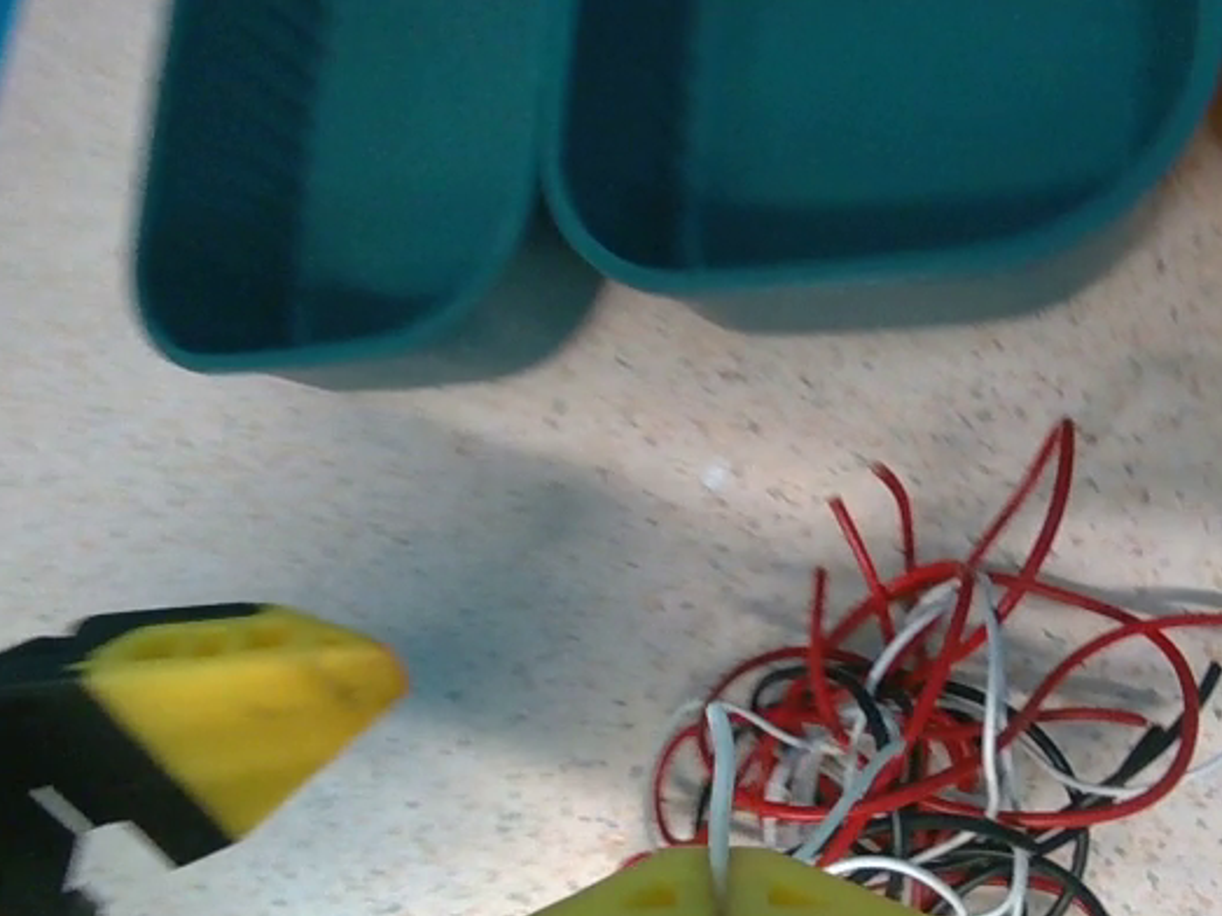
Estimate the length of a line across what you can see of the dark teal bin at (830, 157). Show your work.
Physical size ≈ 15.3 cm
Edges: (547, 158), (1176, 158)
Size in the image = 1176 − 547 = 629 px
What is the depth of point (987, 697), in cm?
23.3
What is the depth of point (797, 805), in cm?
24.5
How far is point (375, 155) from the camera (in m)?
0.356
